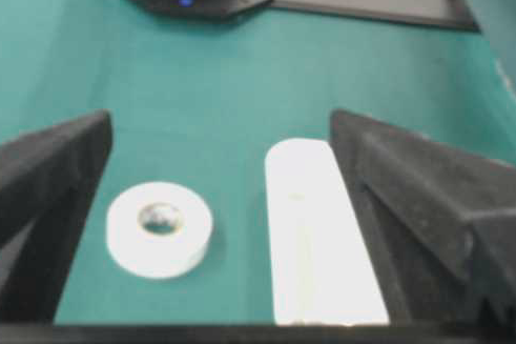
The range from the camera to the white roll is 0.509 meters.
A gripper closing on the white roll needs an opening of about 0.074 meters.
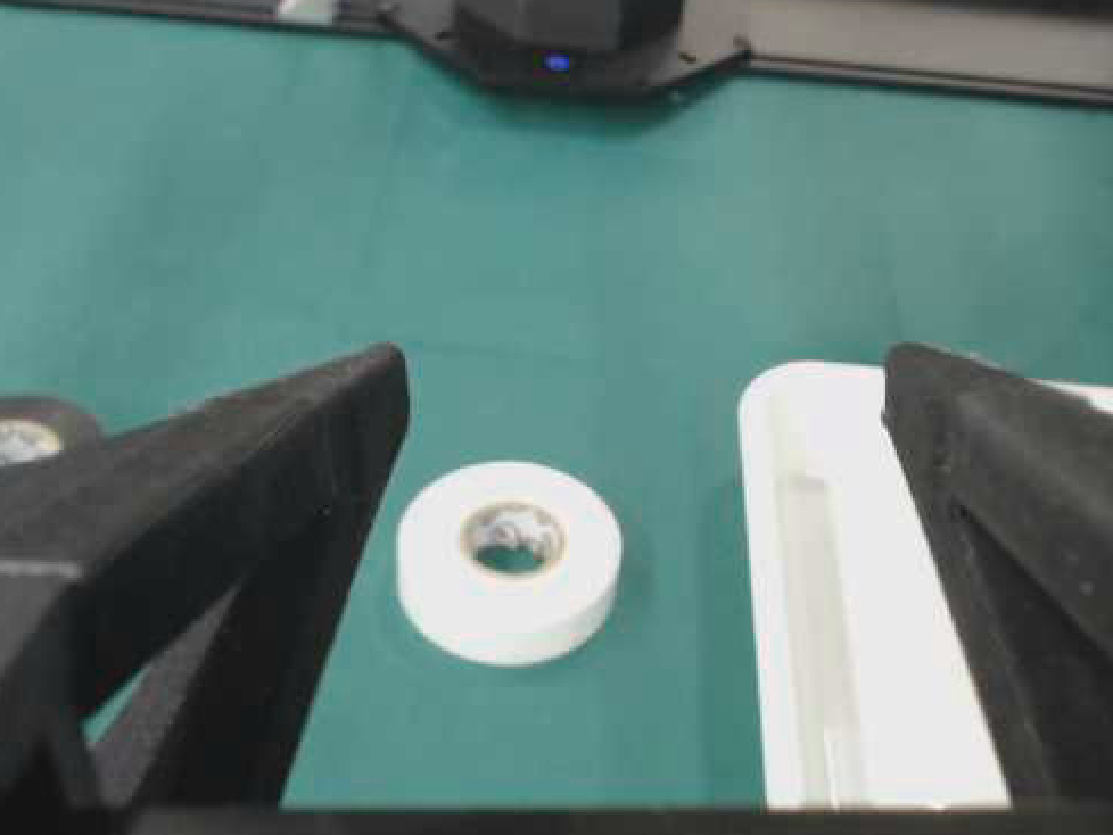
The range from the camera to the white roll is 0.465 meters.
